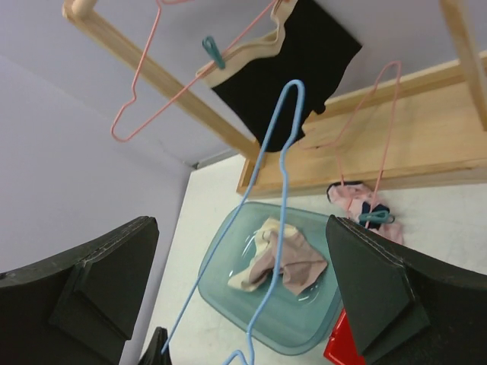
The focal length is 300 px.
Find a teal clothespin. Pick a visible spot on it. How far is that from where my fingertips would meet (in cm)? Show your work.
Where the fingertips would meet: at (236, 219), depth ≈ 14.9 cm
Teal clothespin: at (210, 47), depth ≈ 49.9 cm
Forward = object depth - fingertip depth = 49.9 - 14.9 = 35.0 cm
Right of the fingertips ≈ -5.0 cm
Down from the fingertips ≈ -24.3 cm
Total distance = sqrt(forward^2 + right^2 + down^2) = sqrt(35.0^2 + (-5.0)^2 + (-24.3)^2) = 42.9 cm
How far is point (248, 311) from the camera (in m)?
0.670
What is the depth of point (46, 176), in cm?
79.4
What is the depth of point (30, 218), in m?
0.744
